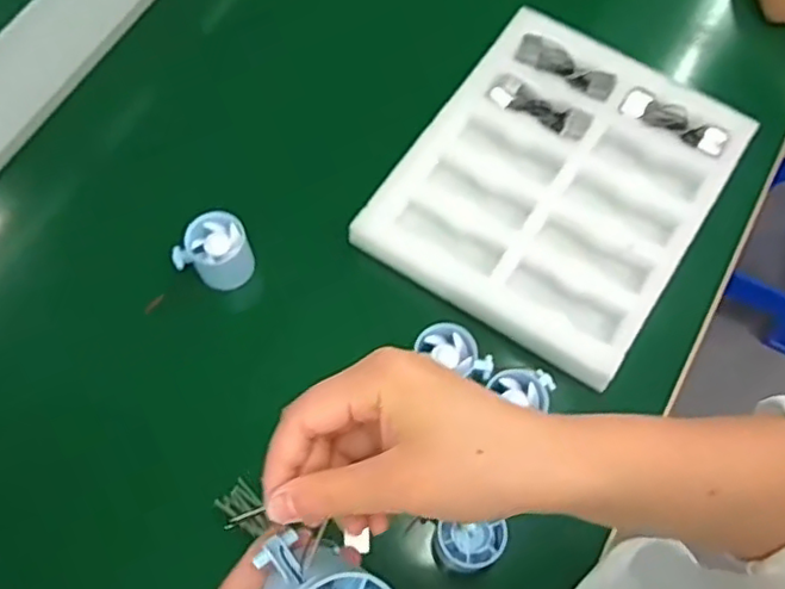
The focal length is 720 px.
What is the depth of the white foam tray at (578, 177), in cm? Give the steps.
Endpoints: (628, 56), (475, 320)
True size ≈ 29.9 cm
Apparent size = sqrt((628 - 475)^2 + (320 - 56)^2) = 305 px
Distance from the camera = focal length * true size / apparent size = 720 * 29.9 / 305 = 70.6 cm
